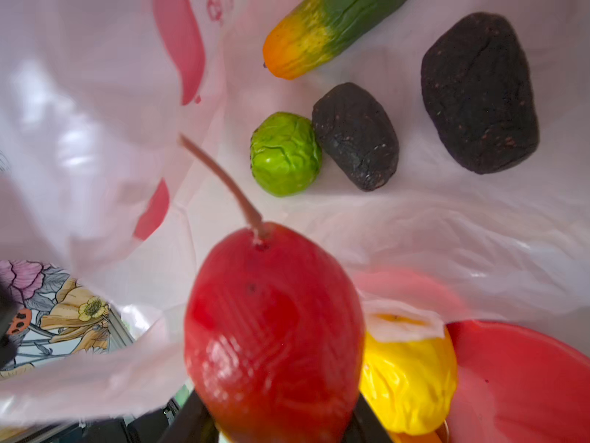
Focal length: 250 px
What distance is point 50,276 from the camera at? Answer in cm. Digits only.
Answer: 46.9
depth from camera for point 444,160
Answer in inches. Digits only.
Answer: 7.7
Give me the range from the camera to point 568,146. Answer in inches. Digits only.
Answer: 6.5
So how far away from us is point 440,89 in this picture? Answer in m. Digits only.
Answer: 0.152
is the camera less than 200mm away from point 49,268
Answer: Nope
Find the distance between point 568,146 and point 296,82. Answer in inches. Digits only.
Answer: 8.4
